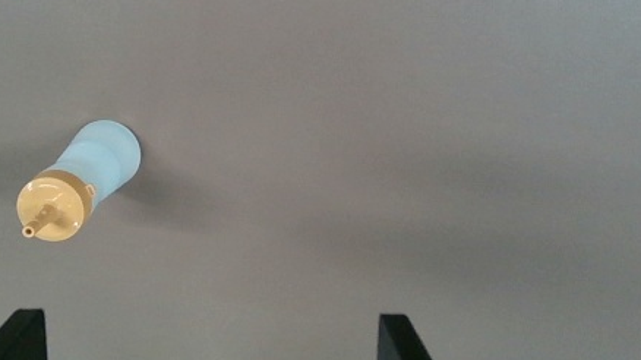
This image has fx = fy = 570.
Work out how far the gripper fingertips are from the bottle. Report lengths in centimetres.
35.6 cm
